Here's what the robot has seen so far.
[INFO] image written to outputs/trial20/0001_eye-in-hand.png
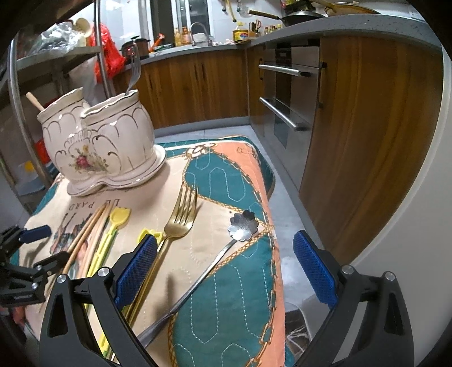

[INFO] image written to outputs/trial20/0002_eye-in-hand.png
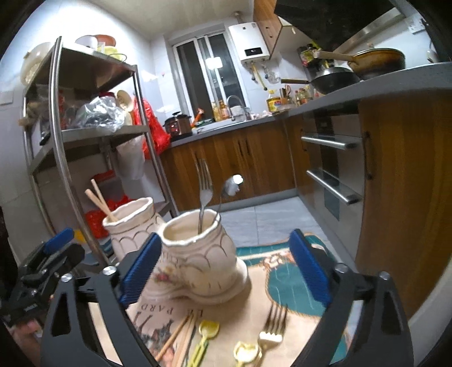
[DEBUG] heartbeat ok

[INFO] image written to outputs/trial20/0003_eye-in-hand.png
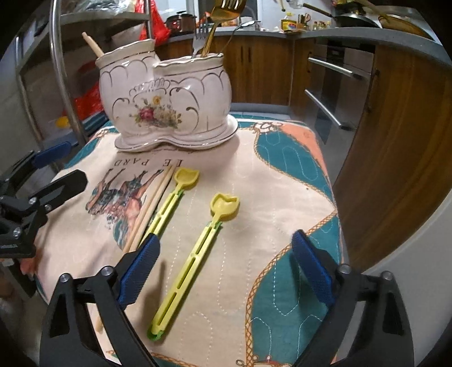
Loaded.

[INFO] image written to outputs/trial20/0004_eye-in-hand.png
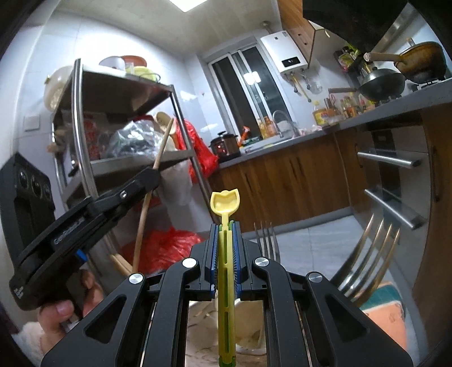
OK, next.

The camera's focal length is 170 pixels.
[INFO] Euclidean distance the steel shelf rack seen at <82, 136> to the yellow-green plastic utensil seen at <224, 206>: 45.9 cm
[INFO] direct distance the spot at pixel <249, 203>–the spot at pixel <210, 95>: 135.4 cm
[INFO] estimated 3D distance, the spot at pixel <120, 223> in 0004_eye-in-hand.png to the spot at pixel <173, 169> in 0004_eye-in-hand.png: 40.4 cm
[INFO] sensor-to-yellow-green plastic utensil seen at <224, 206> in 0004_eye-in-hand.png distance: 14.5 cm
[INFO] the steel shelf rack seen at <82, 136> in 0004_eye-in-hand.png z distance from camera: 33.4 cm
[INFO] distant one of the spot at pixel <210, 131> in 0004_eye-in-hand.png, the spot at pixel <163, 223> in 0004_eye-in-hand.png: the spot at pixel <210, 131> in 0004_eye-in-hand.png
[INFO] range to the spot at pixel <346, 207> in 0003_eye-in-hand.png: 53.6 cm
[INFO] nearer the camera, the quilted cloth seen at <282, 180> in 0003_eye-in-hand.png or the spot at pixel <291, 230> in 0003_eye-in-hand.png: the spot at pixel <291, 230> in 0003_eye-in-hand.png
